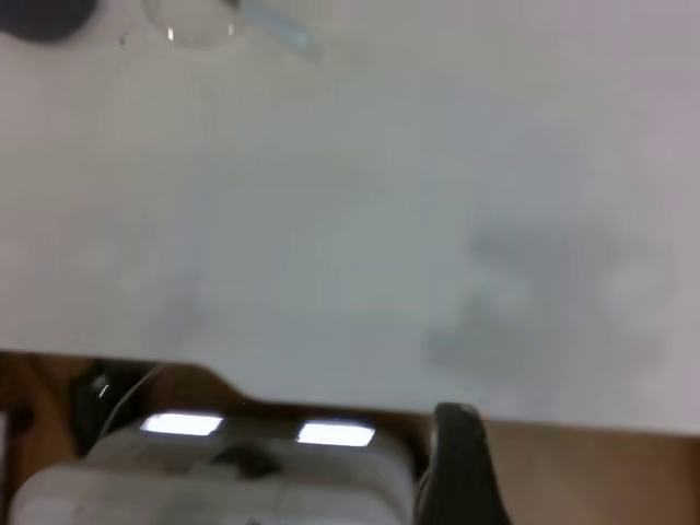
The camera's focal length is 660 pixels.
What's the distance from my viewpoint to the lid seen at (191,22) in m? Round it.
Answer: 0.51 metres.
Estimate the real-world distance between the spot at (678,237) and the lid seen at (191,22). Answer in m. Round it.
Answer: 0.39 metres.
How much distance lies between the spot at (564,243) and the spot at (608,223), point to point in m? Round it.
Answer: 0.03 metres.
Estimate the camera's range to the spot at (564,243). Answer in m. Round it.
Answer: 0.49 metres.
